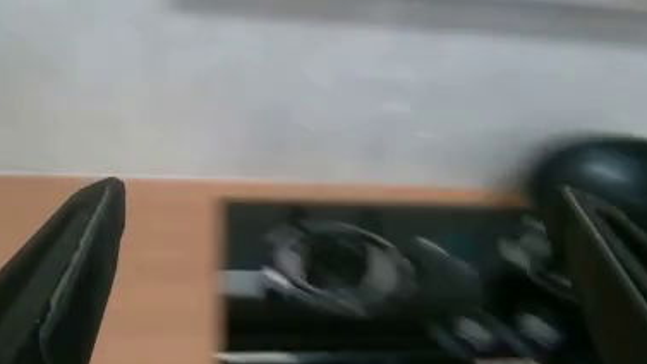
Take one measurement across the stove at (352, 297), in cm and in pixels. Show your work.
Physical size ≈ 44.4 cm
Opposite edges: (222, 297), (555, 297)
Size in pixels = 555 - 222 = 333 px
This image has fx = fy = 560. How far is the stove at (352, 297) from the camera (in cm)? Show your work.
Depth = focal length · physical size / size in pixels = 560 · 44.4 / 333 = 74.7 cm
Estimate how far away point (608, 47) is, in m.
0.89
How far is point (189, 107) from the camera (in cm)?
86.5
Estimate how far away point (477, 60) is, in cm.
87.8
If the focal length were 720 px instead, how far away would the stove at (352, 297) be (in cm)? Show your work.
Depth = focal length · physical size / size in pixels = 720 · 44.4 / 333 = 96.0 cm
